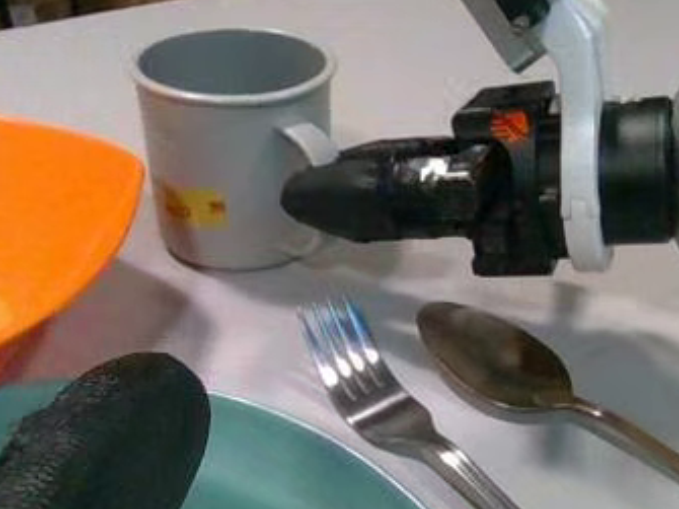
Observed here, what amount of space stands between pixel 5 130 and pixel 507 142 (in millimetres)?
204

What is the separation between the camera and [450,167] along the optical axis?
0.854 ft

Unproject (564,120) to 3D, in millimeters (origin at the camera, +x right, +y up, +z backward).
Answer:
(67, 39, -246)

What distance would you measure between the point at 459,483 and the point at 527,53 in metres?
0.131

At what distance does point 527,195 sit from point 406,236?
0.043 metres

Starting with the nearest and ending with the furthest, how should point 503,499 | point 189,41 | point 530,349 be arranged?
point 503,499 → point 530,349 → point 189,41

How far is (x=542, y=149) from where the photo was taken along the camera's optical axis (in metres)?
0.257

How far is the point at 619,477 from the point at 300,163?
0.545 ft

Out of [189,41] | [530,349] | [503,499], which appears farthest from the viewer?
[189,41]

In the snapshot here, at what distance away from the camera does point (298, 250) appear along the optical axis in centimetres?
35.6

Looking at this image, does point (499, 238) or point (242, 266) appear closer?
point (499, 238)

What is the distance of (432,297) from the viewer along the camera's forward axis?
338mm

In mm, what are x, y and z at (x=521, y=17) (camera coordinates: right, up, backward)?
(52, 66, -237)

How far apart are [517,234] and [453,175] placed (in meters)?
0.031

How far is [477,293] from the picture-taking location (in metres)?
0.339

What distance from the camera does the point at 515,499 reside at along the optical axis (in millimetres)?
249

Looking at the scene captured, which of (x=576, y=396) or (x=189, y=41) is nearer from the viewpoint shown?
(x=576, y=396)

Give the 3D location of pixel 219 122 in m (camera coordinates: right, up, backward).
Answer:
(-0.043, 0.047, -0.312)

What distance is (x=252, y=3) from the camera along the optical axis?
0.648 m

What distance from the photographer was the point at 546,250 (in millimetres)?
268

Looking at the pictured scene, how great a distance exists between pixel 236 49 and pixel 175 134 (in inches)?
2.50

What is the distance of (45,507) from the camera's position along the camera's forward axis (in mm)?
66

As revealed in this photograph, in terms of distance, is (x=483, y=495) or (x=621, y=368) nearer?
(x=483, y=495)
